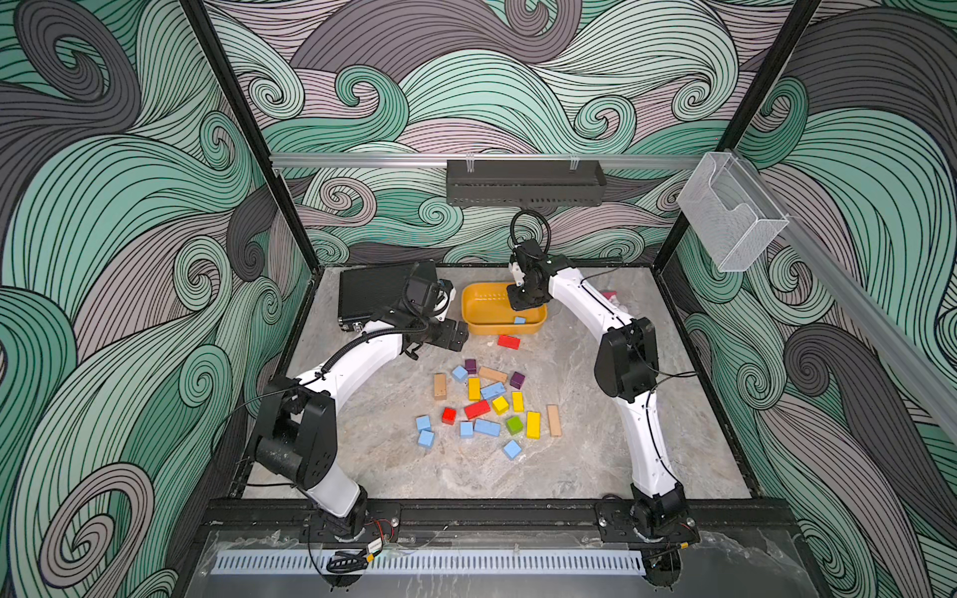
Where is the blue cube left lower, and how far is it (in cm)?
(426, 438), 84.0 cm
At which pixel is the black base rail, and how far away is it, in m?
(719, 522), 0.763 m
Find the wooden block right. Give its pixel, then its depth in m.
(555, 415), 0.891 m
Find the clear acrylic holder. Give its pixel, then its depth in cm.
(730, 211), 79.9 cm
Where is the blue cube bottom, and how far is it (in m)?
(512, 450), 0.824 m
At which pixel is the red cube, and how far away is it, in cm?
(448, 415), 88.3 cm
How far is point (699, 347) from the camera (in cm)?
107.2
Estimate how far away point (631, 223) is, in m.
1.169
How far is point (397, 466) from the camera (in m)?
0.827
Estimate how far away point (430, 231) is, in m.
1.178
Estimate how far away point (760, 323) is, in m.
0.856
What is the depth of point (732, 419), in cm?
93.9
